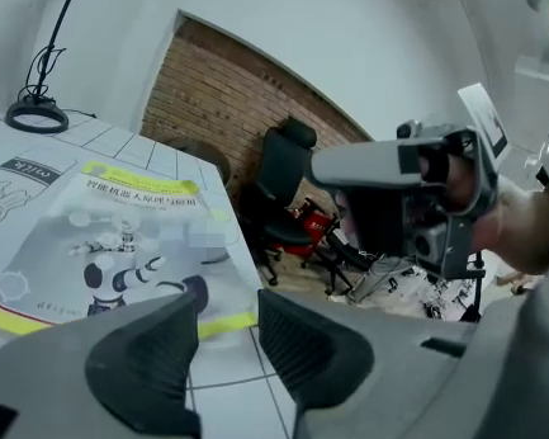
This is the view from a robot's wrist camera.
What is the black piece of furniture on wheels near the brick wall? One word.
Chair

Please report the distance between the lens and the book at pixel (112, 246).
Estimated at 5.5in.

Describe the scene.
A gripper with two dark, ridged fingers is over a white tiled tabletop, where a printed cover with Chinese text and a picture of a robot arm lies. On the right, a hand holds another grey and black device. Behind are a brick wall section, a black office chair and a cluttered floor.

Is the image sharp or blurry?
Somewhat blurry

